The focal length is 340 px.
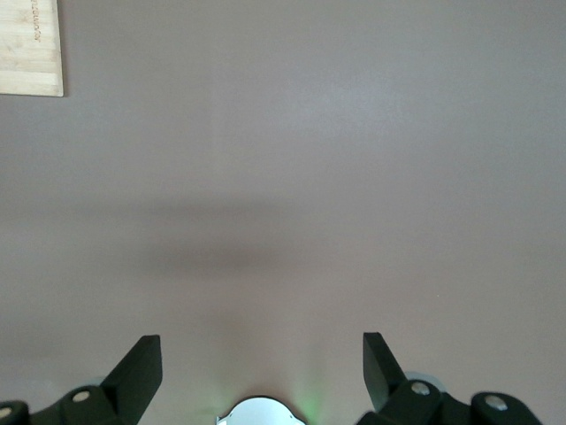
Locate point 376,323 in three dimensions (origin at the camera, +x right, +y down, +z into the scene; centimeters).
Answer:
(17.9, 21.5, 67.0)

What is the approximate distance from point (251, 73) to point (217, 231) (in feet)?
0.940

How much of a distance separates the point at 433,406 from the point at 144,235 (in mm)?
630

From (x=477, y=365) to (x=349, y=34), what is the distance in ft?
2.215

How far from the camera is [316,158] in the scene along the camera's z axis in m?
0.610

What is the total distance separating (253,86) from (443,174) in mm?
370

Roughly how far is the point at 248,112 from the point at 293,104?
0.078m

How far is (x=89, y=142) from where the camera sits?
0.612m

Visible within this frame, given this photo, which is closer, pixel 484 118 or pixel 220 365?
pixel 484 118

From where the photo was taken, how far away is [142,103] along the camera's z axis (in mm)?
597

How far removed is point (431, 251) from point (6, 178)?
2.628 ft

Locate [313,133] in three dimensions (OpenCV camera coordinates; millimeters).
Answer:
(50, -141, 601)

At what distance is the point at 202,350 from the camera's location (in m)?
0.691

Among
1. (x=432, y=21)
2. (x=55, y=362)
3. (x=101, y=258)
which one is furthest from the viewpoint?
(x=55, y=362)

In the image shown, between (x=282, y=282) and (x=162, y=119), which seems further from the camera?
(x=282, y=282)

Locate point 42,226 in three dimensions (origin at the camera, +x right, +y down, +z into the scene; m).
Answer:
(-0.464, 0.023, 0.646)

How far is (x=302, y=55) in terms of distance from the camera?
57.5 cm

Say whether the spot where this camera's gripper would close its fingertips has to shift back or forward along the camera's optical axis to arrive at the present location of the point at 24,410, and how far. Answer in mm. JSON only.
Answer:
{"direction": "back", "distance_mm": 64}

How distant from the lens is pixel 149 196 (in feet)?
2.067

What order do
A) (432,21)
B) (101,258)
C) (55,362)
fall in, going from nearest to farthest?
(432,21) → (101,258) → (55,362)

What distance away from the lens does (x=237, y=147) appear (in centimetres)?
60.9

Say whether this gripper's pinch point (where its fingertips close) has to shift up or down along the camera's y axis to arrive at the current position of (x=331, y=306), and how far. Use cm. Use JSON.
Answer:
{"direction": "down", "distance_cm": 12.1}

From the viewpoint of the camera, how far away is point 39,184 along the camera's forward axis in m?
0.630

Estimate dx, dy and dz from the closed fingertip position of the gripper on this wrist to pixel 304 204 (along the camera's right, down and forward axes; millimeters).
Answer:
(46, -76, 463)

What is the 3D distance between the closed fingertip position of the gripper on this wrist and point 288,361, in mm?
580

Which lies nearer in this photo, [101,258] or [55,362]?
[101,258]

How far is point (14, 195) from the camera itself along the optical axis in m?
0.635
